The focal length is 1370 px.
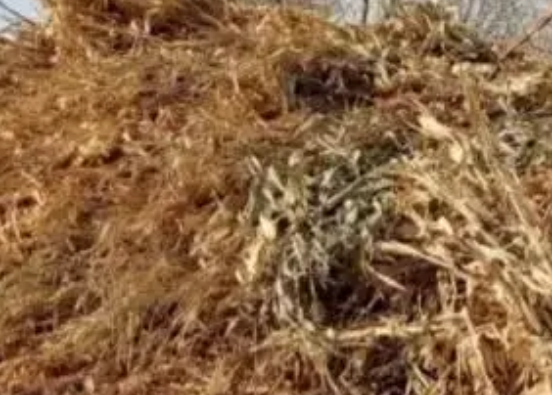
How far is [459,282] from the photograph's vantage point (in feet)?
19.1

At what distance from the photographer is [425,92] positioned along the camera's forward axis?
7291 millimetres

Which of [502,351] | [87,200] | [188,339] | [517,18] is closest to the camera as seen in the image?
[502,351]

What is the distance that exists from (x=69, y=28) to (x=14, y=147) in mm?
1065

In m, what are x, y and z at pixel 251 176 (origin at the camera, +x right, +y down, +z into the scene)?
(-0.12, -0.10, 6.85)

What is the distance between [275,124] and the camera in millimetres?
7268

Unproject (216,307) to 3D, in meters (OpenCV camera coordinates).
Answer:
(-0.28, 0.52, 6.42)

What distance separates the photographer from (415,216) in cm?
619

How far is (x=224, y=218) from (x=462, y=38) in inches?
88.5

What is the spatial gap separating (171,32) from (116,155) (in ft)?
4.89

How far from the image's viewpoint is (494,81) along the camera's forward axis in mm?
7373

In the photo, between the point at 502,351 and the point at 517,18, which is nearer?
the point at 502,351

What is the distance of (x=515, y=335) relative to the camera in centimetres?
533

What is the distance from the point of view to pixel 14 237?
7.67m

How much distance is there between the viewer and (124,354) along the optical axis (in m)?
6.55

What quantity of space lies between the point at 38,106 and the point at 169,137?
1248 millimetres

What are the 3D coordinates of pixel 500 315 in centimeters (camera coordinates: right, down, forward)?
(91, 48, 553)

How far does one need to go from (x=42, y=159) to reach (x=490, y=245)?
3266 millimetres

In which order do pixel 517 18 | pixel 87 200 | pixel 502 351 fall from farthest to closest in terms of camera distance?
pixel 517 18 > pixel 87 200 > pixel 502 351

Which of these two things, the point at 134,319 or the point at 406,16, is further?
the point at 406,16

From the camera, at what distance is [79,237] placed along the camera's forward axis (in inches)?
292

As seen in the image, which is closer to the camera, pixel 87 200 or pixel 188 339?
pixel 188 339

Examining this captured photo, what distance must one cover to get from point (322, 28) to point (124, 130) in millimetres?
1363
